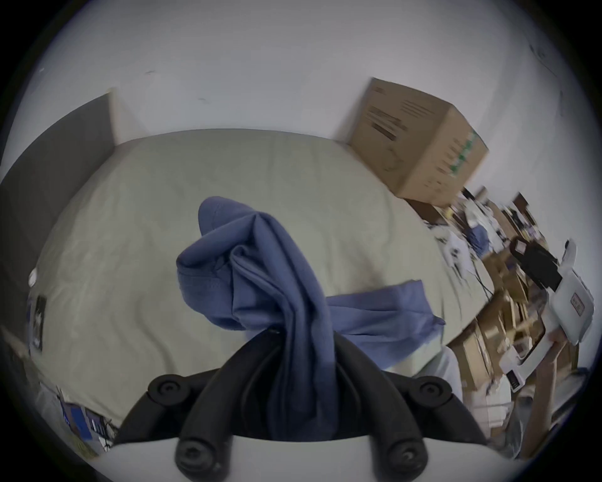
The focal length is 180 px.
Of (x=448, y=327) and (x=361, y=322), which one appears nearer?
(x=361, y=322)

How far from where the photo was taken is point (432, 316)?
34.2 cm

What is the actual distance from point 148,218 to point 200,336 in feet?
1.070

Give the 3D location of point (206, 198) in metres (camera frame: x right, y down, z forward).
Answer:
(-0.253, -0.117, 0.426)

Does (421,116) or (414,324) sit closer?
(414,324)

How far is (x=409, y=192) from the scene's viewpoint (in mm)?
705

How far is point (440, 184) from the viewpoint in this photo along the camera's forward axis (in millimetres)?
682

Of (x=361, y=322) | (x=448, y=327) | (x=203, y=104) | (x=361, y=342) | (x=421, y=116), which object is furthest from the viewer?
(x=203, y=104)

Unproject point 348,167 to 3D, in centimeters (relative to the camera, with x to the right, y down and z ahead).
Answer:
(22.0, -34.6, 76.6)

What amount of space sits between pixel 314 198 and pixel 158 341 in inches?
20.50

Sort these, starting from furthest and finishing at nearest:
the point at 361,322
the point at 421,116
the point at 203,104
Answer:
the point at 203,104, the point at 421,116, the point at 361,322

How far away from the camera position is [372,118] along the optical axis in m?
0.795

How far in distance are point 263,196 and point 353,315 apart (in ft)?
1.225

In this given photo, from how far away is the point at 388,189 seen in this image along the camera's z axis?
0.742 metres

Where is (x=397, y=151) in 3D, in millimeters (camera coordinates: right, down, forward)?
(442, -418, 678)

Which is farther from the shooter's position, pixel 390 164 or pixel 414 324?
pixel 390 164

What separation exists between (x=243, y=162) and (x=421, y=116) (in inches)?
29.47

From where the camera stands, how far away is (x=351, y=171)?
74.4 centimetres

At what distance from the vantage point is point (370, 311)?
12.78 inches

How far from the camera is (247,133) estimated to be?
0.787 metres

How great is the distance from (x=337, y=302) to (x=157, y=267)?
1.196 feet

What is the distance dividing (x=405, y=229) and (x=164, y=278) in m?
0.701

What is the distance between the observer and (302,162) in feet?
2.213
